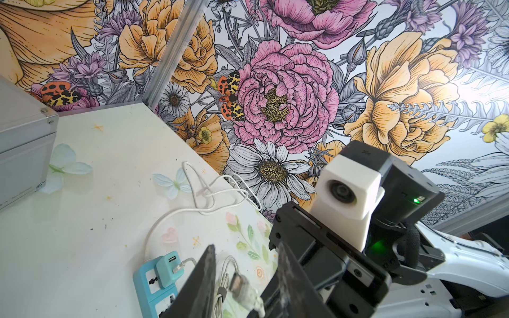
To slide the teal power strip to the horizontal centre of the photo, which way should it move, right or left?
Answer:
right
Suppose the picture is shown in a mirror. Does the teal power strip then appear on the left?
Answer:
no
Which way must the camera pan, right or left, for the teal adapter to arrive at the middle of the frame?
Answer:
left
